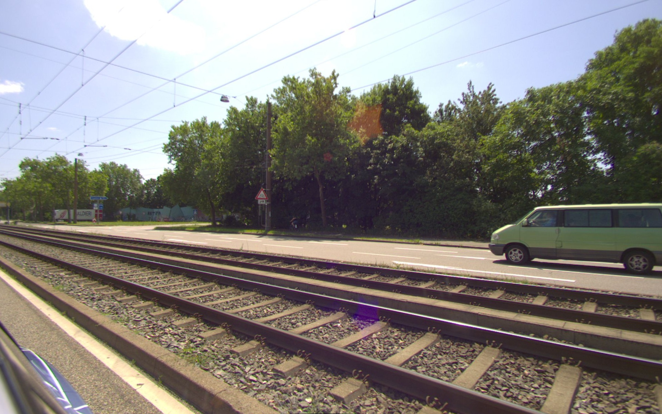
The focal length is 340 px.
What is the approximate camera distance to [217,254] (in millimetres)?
12331

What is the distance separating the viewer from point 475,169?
25.3 metres

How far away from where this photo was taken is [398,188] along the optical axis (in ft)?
87.9

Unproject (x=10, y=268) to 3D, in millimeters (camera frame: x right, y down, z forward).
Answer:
(-7971, 1533, 8697)

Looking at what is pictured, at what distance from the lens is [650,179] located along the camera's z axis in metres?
15.6

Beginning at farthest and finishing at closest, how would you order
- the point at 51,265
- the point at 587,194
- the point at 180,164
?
the point at 180,164, the point at 587,194, the point at 51,265

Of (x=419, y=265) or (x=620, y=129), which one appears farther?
(x=620, y=129)

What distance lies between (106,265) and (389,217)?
2173 centimetres

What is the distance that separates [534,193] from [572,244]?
37.7ft

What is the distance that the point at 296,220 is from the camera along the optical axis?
36208 mm

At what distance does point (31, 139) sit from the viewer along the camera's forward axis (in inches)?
765

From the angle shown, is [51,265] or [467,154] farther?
[467,154]

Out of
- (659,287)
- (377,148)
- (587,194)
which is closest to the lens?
(659,287)

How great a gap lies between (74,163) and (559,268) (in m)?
80.6

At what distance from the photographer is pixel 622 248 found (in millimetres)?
9240

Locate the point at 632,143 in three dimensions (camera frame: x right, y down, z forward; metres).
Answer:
(15.02, -2.96, 16.84)

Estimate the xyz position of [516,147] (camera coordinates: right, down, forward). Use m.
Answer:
(11.20, -3.30, 20.18)

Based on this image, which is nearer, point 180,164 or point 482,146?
point 482,146

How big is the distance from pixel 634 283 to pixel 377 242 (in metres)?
14.4

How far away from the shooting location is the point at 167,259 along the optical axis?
32.5 ft

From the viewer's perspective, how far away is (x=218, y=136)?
1885 inches

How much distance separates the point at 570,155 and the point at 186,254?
62.3 feet

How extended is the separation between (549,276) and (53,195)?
92180 millimetres
